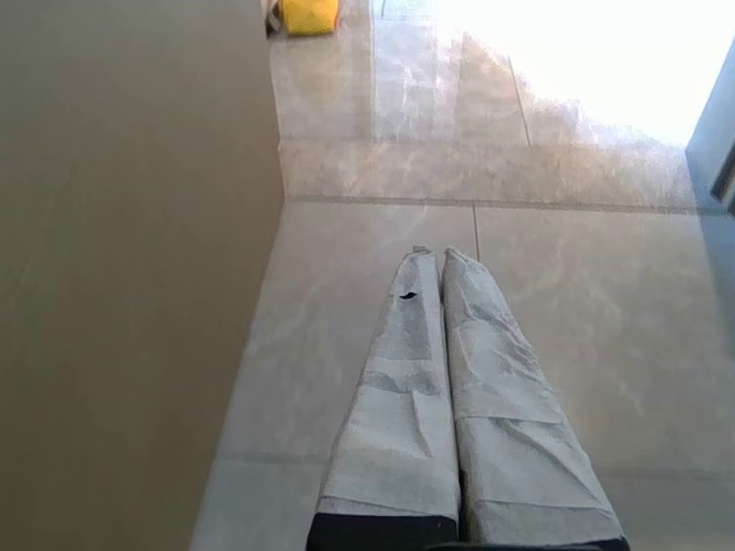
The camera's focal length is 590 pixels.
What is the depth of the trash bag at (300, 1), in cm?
184.1
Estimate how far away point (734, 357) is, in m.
0.951
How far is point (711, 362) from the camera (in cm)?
94.2
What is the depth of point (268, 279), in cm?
107.4
